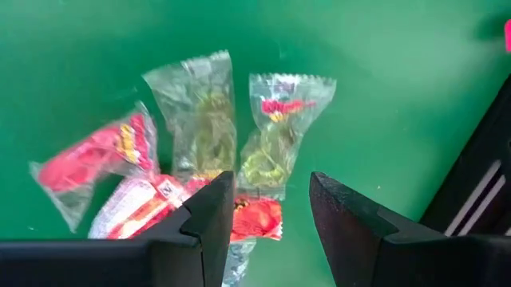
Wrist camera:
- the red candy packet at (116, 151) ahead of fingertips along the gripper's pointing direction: 0.016 m.
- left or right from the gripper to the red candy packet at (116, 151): Left.
